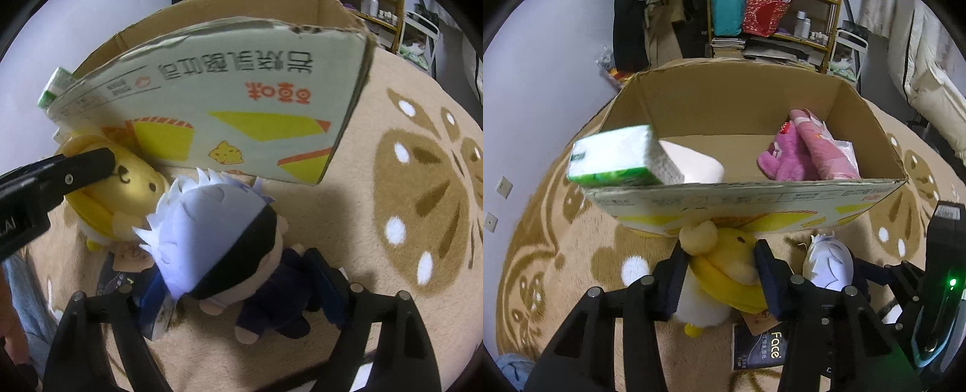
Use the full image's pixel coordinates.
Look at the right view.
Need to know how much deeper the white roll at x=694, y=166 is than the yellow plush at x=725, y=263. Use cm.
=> 5.2
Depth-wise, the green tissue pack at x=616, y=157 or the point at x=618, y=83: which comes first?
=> green tissue pack at x=616, y=157
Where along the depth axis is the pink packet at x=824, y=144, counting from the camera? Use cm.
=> 13.9
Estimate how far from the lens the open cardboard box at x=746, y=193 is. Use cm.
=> 9.4
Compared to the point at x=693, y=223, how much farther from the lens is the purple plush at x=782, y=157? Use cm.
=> 5.6
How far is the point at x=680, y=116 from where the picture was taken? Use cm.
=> 21.0
